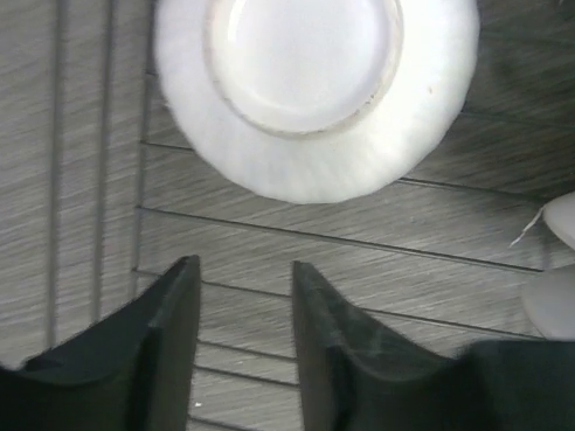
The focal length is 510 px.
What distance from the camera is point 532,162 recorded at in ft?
0.750

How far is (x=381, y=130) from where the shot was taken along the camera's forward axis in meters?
0.153

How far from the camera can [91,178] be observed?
0.821 ft

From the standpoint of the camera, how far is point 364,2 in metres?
0.137

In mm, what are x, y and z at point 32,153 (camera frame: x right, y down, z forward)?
(-132, -32, 250)

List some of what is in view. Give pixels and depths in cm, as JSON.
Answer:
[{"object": "white ribbed bowl", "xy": [316, 54], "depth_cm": 14.0}]

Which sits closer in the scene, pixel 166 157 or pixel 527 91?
pixel 527 91

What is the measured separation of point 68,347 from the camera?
0.081 m

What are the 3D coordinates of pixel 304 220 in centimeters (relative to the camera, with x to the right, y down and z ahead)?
(0.8, 0.2, 24.4)

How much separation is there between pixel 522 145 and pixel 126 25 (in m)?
0.188

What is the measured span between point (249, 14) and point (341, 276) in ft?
0.475

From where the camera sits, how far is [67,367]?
0.224 ft

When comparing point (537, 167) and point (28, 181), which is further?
point (28, 181)

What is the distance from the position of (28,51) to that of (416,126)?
194mm

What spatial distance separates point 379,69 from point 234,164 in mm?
53

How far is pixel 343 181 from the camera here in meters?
0.162

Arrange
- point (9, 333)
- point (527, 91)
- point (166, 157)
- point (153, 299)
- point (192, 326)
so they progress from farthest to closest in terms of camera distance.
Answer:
point (9, 333) > point (166, 157) > point (527, 91) > point (192, 326) > point (153, 299)

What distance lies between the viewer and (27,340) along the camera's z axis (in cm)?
27.7
